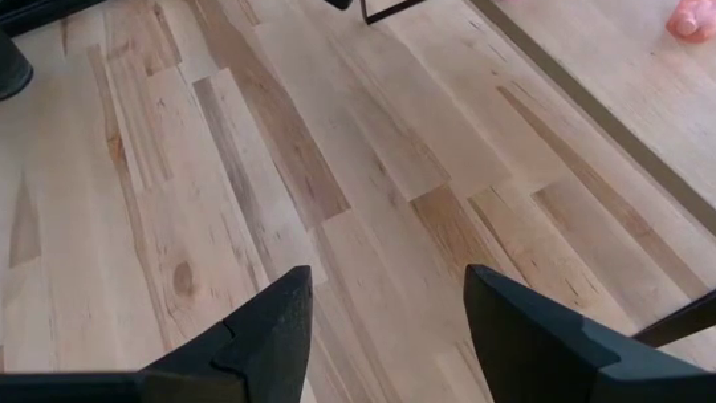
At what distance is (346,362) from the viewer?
12.12 inches

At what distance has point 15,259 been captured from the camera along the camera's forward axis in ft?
1.255

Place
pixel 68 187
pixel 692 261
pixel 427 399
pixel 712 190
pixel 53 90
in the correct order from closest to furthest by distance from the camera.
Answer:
pixel 712 190 < pixel 427 399 < pixel 692 261 < pixel 68 187 < pixel 53 90

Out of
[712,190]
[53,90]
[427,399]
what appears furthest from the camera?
[53,90]

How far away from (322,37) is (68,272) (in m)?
0.343

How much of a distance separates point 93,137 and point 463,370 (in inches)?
16.70

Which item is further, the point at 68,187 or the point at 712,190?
the point at 68,187

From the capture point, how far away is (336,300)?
0.331m

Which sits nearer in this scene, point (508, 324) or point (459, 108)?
point (508, 324)

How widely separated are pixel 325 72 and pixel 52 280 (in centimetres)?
32.1

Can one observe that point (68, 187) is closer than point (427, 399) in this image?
No

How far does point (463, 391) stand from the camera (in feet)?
0.952

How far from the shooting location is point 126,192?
1.329 ft

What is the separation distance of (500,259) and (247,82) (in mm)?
312

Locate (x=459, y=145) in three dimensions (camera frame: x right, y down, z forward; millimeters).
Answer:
(91, -51, 388)

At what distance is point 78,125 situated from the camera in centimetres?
45.7

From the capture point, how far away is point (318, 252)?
352 mm

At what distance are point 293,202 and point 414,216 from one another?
10.6cm

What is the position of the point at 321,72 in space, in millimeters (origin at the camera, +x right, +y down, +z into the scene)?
(-38, -136, 453)

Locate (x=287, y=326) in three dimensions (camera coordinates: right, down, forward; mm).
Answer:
(-13, 23, 78)

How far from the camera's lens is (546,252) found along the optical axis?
33.1 cm

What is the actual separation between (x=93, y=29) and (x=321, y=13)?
0.294 metres

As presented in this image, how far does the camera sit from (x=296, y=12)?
50.6 cm
